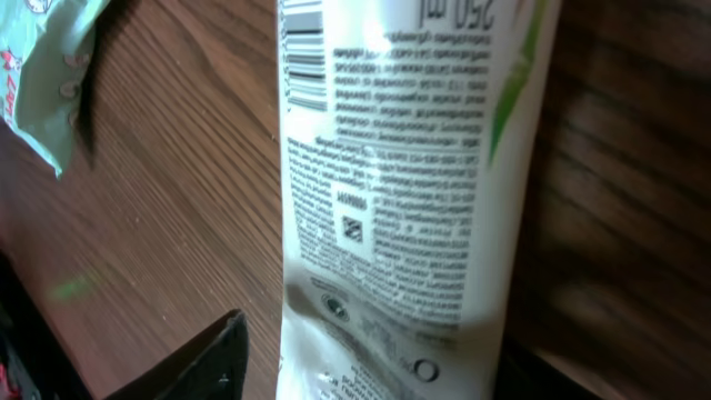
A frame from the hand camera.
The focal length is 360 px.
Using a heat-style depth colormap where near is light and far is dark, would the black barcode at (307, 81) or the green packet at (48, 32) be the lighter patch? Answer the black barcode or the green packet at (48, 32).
the black barcode

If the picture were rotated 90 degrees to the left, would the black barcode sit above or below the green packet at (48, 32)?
above

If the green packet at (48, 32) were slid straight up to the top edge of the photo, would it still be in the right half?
no

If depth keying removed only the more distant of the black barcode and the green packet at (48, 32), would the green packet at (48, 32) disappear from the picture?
yes

